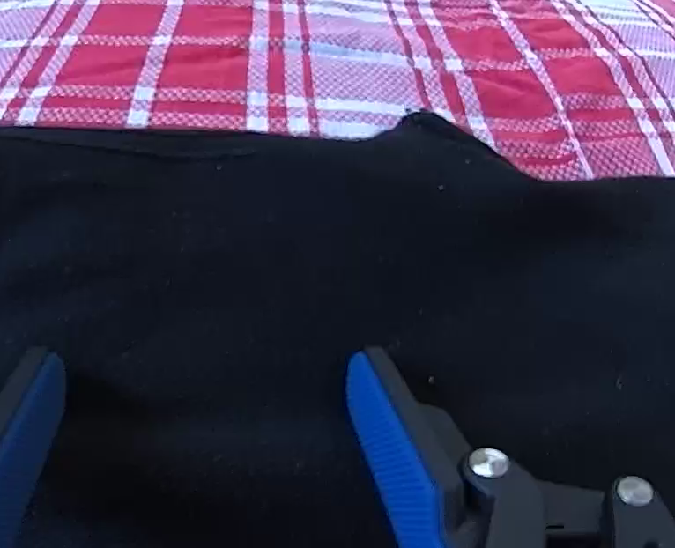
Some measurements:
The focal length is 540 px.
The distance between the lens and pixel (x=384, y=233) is 0.13 meters.
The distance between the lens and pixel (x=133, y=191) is 0.13 meters.
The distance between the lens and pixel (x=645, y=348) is 0.13 meters.
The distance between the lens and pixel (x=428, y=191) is 0.14 meters.
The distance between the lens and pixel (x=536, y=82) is 0.21 meters.
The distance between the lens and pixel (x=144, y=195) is 0.13 meters.
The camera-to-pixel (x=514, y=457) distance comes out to 0.11 meters.
